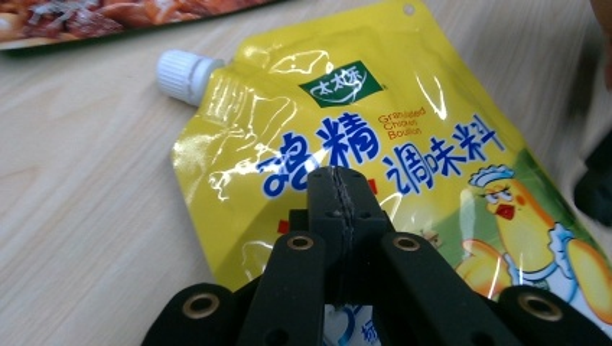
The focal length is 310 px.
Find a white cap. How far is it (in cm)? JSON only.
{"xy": [184, 71], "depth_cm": 12.5}
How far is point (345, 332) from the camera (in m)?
0.084
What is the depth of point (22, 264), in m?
0.104
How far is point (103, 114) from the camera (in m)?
0.130
